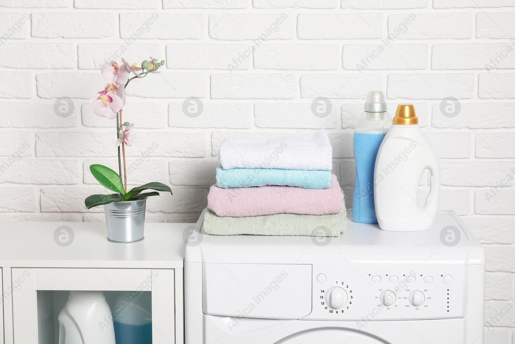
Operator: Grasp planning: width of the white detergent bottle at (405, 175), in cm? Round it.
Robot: About 14 centimeters across.
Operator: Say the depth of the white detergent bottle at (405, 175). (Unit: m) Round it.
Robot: Its depth is about 1.48 meters.
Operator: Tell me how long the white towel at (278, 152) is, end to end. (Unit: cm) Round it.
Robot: About 24 centimeters.
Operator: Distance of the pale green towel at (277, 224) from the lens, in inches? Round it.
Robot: Roughly 57 inches.
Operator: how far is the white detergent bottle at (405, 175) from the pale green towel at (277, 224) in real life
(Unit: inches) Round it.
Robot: About 12 inches apart.
